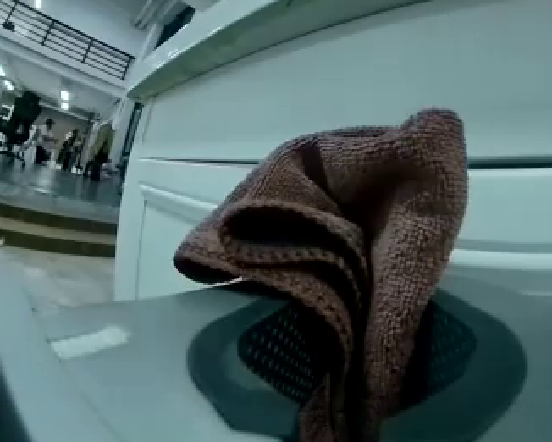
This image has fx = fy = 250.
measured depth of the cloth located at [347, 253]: 82 mm.
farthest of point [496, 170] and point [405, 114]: Point [405, 114].
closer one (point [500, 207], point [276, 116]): Point [500, 207].
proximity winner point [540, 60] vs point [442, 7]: Point [540, 60].
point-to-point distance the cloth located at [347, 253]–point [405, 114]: 70 mm.
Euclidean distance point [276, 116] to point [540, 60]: 154 mm.
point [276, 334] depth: 82 mm.
